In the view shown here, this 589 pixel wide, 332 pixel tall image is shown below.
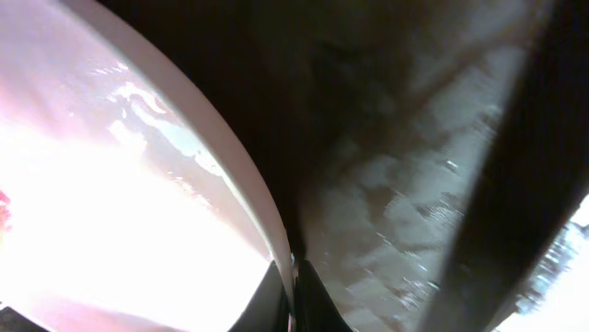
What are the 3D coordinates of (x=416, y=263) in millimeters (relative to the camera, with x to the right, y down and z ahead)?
(37, 30, 89)

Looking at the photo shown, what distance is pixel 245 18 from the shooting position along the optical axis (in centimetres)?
6.5

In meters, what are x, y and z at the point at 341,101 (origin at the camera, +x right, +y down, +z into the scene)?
(0.012, -0.015, 0.069)

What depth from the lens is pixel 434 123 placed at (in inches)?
2.58

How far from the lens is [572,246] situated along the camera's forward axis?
0.236 feet

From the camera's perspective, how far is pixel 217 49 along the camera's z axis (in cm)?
7.1

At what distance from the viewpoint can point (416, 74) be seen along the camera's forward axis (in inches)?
2.41

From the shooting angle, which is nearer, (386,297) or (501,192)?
(501,192)

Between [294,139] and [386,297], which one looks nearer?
[294,139]

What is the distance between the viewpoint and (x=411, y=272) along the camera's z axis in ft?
0.302

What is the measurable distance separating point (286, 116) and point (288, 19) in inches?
0.88

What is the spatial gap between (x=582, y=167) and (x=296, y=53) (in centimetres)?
6.5

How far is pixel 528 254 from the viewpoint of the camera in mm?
76

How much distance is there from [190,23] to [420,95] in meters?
0.054

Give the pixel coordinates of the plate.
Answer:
[111, 212]

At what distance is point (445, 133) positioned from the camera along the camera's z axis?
0.066 meters

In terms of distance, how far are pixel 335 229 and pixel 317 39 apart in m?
0.055
